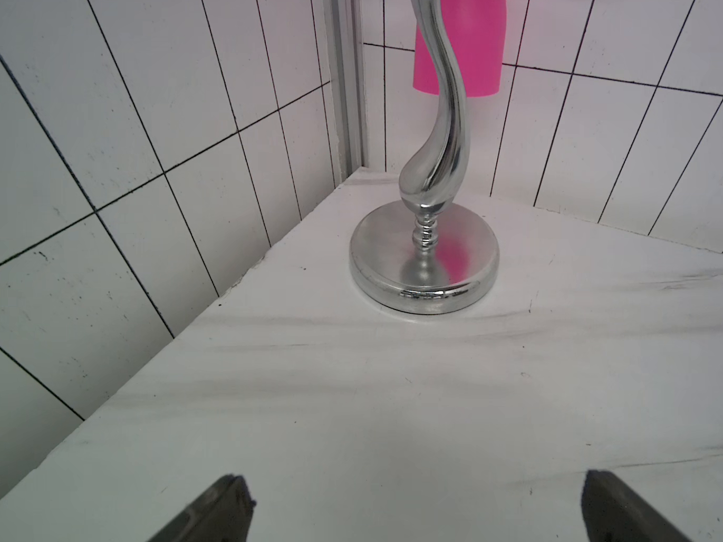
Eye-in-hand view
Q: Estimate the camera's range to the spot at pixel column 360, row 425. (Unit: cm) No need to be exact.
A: 23
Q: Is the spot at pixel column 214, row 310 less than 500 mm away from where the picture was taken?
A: yes
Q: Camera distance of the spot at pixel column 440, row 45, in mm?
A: 229
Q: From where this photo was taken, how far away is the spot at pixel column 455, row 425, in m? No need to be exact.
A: 0.23
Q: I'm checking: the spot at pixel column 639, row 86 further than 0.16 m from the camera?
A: yes
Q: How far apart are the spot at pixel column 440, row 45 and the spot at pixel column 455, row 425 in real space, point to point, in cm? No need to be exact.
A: 23
